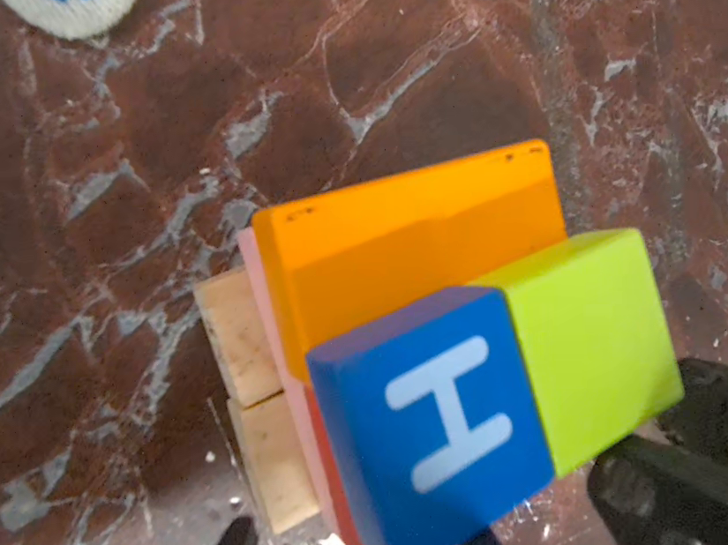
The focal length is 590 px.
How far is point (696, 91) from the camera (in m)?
0.200
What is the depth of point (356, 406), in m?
0.081
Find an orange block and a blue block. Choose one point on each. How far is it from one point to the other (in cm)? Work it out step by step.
Orange block: pixel (390, 240), depth ≈ 10.1 cm
Blue block: pixel (438, 442), depth ≈ 8.5 cm
Difference across the image ≈ 2.7 cm
Depth difference = 10.1 - 8.5 = 1.6 cm
Straight-line distance = √(difference across the image² + depth difference²) = √(2.7² + 1.6²) = 3.1 cm
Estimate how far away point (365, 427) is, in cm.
8.1
